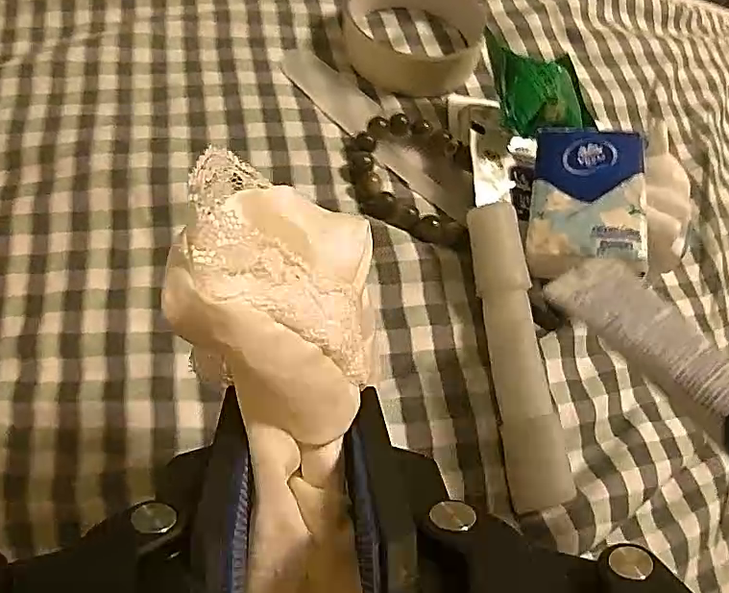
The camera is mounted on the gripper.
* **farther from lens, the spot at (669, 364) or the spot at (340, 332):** the spot at (669, 364)
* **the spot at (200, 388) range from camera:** 21.3 centimetres
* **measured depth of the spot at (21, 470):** 18.3 centimetres
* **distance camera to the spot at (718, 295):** 28.0 centimetres
